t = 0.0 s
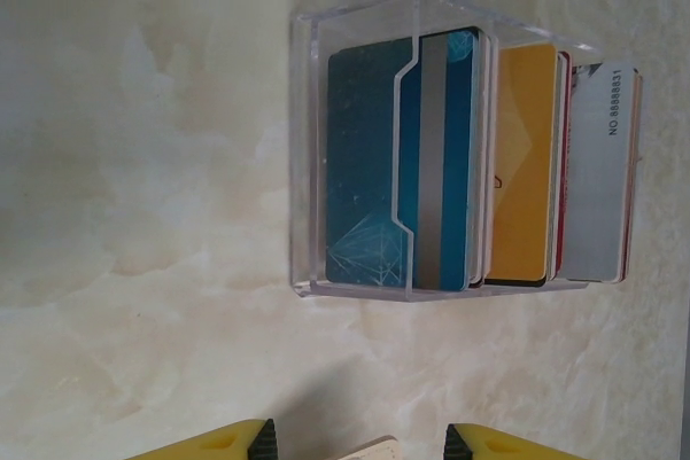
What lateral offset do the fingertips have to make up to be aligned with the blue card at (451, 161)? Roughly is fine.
right: 0.03 m
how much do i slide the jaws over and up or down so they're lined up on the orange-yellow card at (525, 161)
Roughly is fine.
right: 0.06 m; up: 0.04 m
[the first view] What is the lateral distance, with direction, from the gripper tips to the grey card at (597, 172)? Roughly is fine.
right: 0.09 m
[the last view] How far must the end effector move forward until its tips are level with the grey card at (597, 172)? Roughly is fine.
about 0.11 m
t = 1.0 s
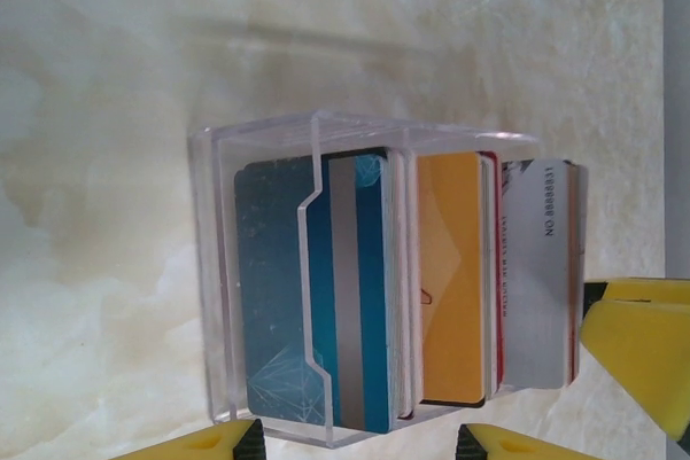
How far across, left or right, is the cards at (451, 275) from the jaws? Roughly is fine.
right: 0.03 m
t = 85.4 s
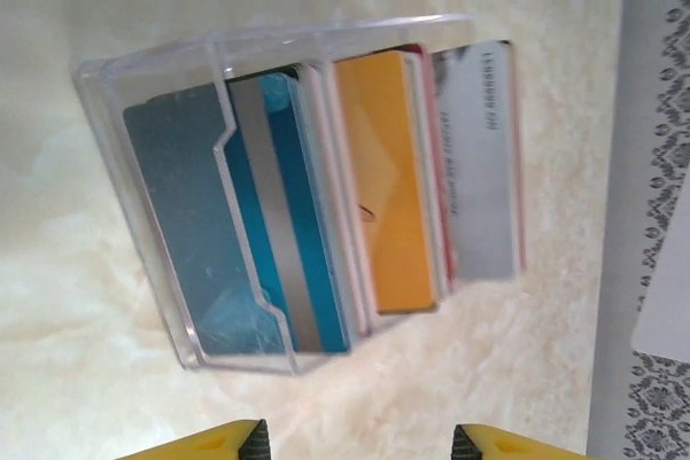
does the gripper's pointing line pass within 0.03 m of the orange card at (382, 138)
no
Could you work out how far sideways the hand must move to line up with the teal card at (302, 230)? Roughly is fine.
left: 0.02 m
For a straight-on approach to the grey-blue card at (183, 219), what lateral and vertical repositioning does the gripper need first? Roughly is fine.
left: 0.06 m; up: 0.03 m
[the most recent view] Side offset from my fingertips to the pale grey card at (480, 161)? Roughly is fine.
right: 0.04 m
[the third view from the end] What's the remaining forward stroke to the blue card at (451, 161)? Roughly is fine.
about 0.08 m
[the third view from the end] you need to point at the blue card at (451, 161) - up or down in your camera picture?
up
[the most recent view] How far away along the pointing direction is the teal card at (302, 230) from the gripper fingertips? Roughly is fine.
about 0.06 m
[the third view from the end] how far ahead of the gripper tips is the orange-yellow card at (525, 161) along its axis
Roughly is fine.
about 0.10 m
